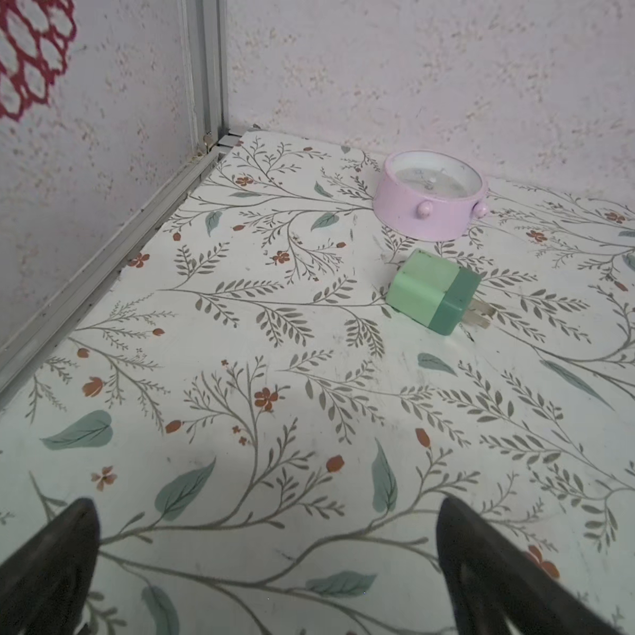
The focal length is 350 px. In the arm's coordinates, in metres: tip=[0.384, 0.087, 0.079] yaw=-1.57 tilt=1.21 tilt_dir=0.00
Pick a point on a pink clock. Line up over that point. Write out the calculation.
Pink clock: at (430, 202)
Where the gripper would land: (269, 566)
Error right in the picture ≈ 0.119 m
Error up in the picture ≈ 0.212 m
Picture right, in the arm's axes = (cos(yaw), sin(yaw)) = (cos(-1.57), sin(-1.57)) = (0.001, -1.000)
Picture up, in the arm's axes = (-sin(yaw), cos(yaw)) = (1.000, 0.001)
Move = error right × picture right + error up × picture up = 0.119 × (0.001, -1.000) + 0.212 × (1.000, 0.001) = (0.212, -0.119) m
New position = tip + move = (0.384, 0.087) + (0.212, -0.119) = (0.596, -0.032) m
Length of the move = √(0.212² + (-0.119)²) = 0.243 m
Lined up before the move (within 0.02 m)? 0.243 ≥ 0.02, so no
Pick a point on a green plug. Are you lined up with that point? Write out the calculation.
Green plug: at (435, 291)
Where the gripper would land: (269, 566)
Error right in the picture ≈ 0.098 m
Error up in the picture ≈ 0.127 m
Picture right, in the arm's axes = (cos(yaw), sin(yaw)) = (cos(-1.57), sin(-1.57)) = (0.001, -1.000)
Picture up, in the arm's axes = (-sin(yaw), cos(yaw)) = (1.000, 0.001)
Move = error right × picture right + error up × picture up = 0.098 × (0.001, -1.000) + 0.127 × (1.000, 0.001) = (0.127, -0.098) m
New position = tip + move = (0.384, 0.087) + (0.127, -0.098) = (0.511, -0.011) m
Length of the move = √(0.127² + (-0.098)²) = 0.160 m
Lined up (within 0.02 m)? 0.160 ≥ 0.02, so no
